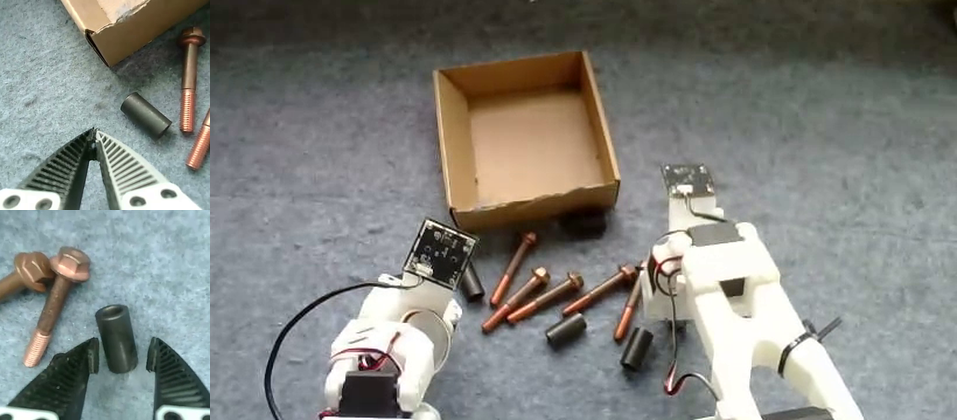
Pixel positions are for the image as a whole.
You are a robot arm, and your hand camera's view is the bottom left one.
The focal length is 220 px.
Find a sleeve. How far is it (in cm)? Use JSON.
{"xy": [116, 338], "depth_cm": 10.8}
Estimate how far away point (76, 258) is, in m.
0.098
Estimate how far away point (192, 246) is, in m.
0.106
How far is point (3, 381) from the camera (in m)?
0.144
